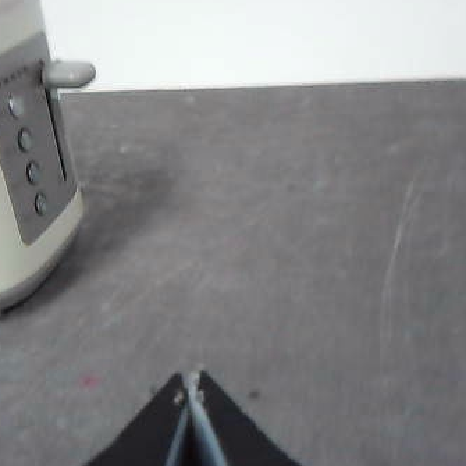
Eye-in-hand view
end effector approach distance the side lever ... 286 mm
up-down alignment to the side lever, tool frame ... Up 45 mm
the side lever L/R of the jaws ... Left
